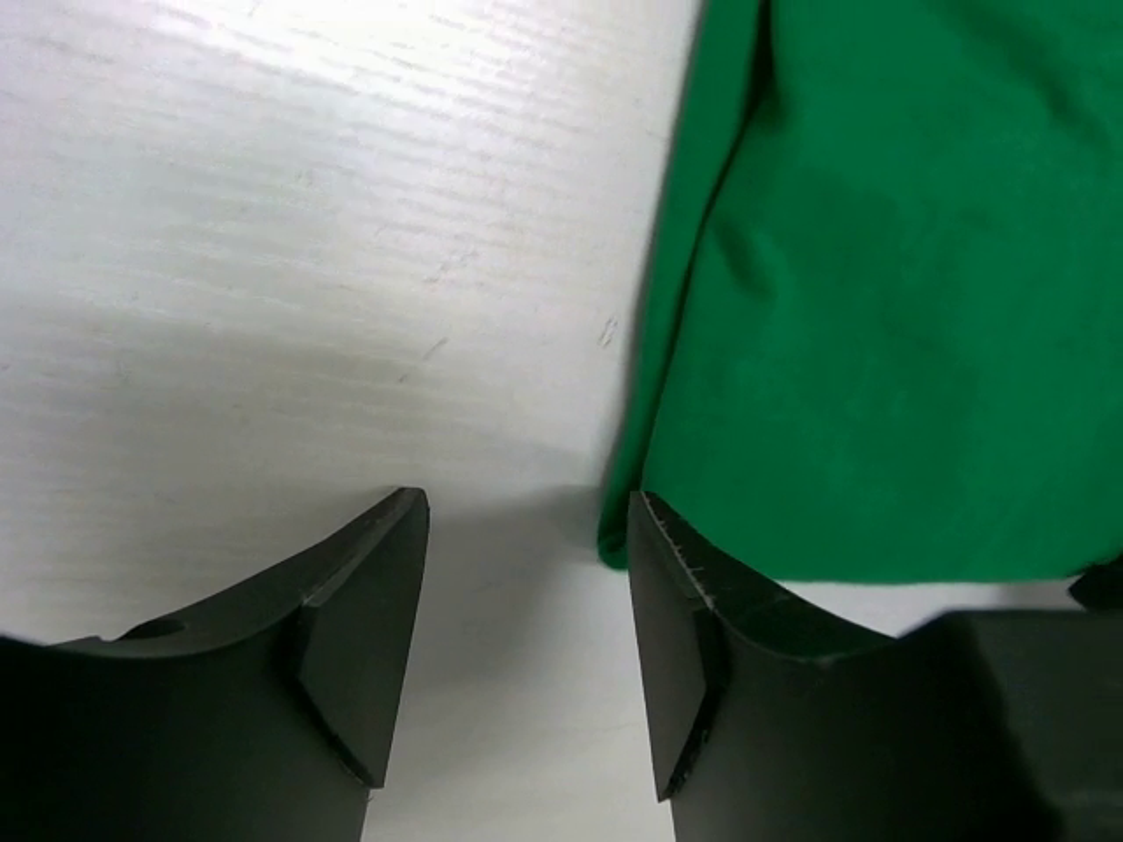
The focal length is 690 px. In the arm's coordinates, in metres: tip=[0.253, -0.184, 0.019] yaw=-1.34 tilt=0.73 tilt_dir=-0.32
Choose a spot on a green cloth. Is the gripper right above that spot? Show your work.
Green cloth: at (879, 393)
Where the gripper would land: (506, 489)
Error right in the image ≈ 0.100 m
Error up in the image ≈ 0.015 m
Image right, in the arm's axes = (cos(yaw), sin(yaw)) = (cos(-1.34), sin(-1.34)) = (0.229, -0.973)
Image up, in the arm's axes = (-sin(yaw), cos(yaw)) = (0.973, 0.229)
Move = error right × image right + error up × image up = 0.100 × (0.229, -0.973) + 0.015 × (0.973, 0.229) = (0.037, -0.094) m
Target = tip + move = (0.253, -0.184) + (0.037, -0.094) = (0.290, -0.278) m
Distance to move = √(0.037² + (-0.094)²) = 0.101 m
Lined up (within 0.02 m)? 0.101 ≥ 0.02, so no
